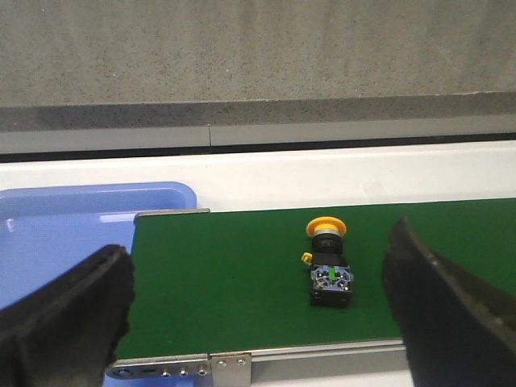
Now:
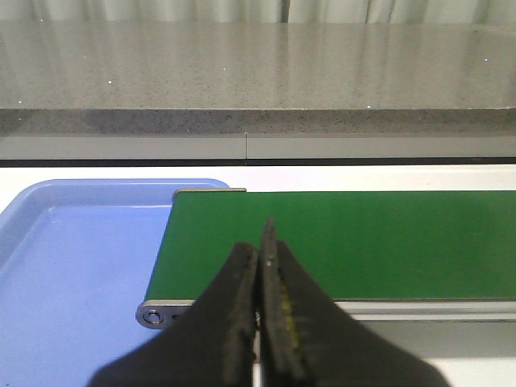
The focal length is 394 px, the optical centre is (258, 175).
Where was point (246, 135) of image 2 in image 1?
[208, 126]
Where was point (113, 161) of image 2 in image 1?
[68, 155]
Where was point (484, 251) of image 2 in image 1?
hidden
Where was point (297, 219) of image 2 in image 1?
[261, 246]
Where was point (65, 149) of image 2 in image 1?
[14, 146]
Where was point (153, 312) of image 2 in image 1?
[123, 369]
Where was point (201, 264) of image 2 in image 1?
[166, 309]
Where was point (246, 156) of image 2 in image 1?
[210, 143]
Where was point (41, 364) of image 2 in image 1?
out of view
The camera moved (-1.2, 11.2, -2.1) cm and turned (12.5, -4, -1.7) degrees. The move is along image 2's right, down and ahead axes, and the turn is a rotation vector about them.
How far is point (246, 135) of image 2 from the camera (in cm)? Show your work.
Match in image 1: (208, 126)
Lens distortion: small
Without the rotation = (208, 126) rotated by (-12.5, 4, 1.7) degrees = (236, 211)
Shift in y = 211 - 135 = 76 px
Pixels from centre = 211 - 175 = 36 px
Depth = (focal length * move down - pixels from centre * move ahead) / shift = (394 * 11.2 - 36 * (-2.1)) / 76 = (4412.8 - (-75.6)) / 76 = 4488.4 / 76 = 59.1 cm
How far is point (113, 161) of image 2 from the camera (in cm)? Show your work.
Match in image 1: (68, 155)
Lens distortion: small
Without the rotation = (68, 155) rotated by (-12.5, 4, 1.7) degrees = (98, 236)
Shift in y = 236 - 161 = 75 px
Pixels from centre = 236 - 175 = 61 px
Depth = (focal length * move down - pixels from centre * move ahead) / shift = (394 * 11.2 - 61 * (-2.1)) / 75 = (4412.8 - (-128.1)) / 75 = 4540.9 / 75 = 60.5 cm
